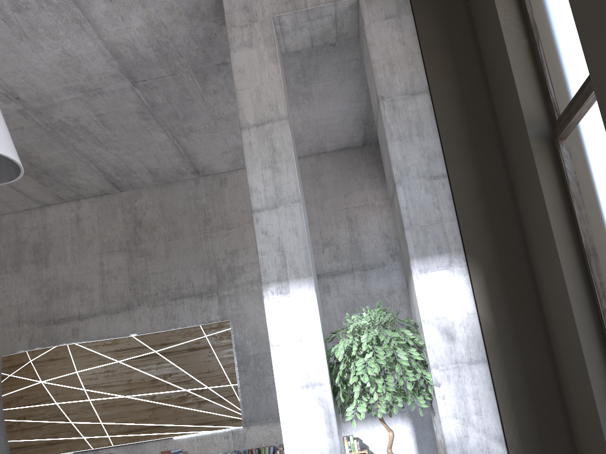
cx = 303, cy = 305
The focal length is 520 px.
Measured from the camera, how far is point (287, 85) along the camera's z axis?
6018 mm

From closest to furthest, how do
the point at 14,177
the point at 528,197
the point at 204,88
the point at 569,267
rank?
the point at 14,177 → the point at 569,267 → the point at 528,197 → the point at 204,88

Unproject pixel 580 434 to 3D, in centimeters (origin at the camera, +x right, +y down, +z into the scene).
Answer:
(183, 86, 342)

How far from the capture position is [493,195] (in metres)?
3.92

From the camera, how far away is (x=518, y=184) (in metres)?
3.78

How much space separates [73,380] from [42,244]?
7.47ft

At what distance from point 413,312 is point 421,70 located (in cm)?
195

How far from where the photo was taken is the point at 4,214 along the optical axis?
8.21 m

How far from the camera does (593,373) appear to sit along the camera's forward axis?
316cm

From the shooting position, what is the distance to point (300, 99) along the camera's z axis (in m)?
6.33

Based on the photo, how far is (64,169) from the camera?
7125 millimetres

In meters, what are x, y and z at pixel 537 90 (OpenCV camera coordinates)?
(1.58, -1.45, 3.50)

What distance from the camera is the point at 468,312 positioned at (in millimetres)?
3800

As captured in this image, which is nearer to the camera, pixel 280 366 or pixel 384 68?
pixel 280 366

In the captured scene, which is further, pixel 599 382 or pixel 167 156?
pixel 167 156

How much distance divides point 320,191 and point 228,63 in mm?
2589

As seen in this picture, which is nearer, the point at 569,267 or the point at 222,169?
the point at 569,267

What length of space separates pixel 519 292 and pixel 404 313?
348 centimetres

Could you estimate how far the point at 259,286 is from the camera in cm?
755

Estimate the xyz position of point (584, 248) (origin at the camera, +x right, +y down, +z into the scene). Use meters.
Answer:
(1.75, -0.35, 3.23)

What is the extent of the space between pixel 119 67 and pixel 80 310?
382 centimetres

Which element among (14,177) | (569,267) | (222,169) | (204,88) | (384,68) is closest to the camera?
(14,177)

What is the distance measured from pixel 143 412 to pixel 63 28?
15.8 ft
